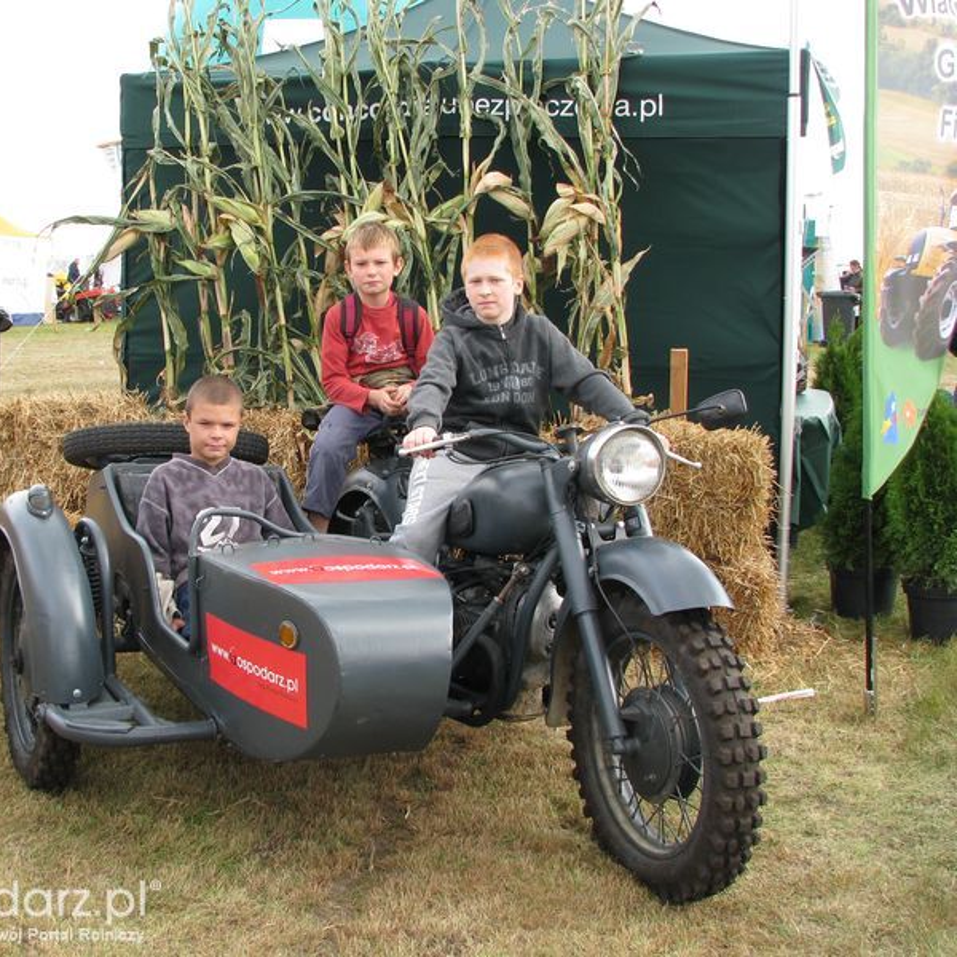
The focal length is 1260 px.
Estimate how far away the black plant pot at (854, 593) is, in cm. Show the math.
Edges: (830, 592), (895, 592)
Physical size ≈ 29.6 cm
Size in pixels = 895 − 830 = 65 px
Distance from the camera = focal length × physical size / size in pixels = 1260 × 29.6 / 65 = 573.8 cm
